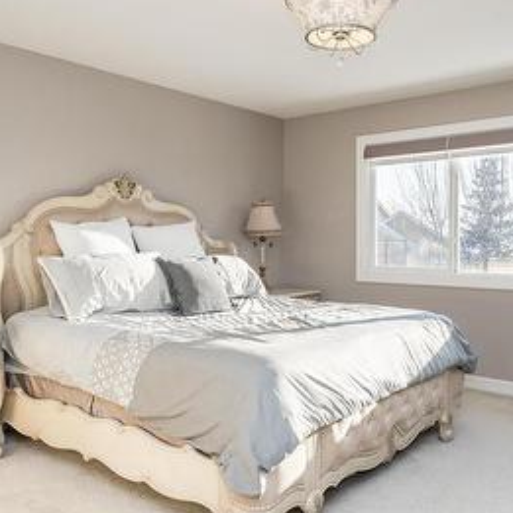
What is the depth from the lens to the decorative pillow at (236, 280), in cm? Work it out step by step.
Opposite edges: (212, 256), (267, 293)
Actual span across the line of sight ≈ 45.5 cm
Span in the image = √((267 − 212)² + (293 − 256)²) = 66 px
Focal length ≈ 580 px
Distance = focal length × actual span ÷ span in the image = 580 × 45.5 ÷ 66 = 399.8 cm
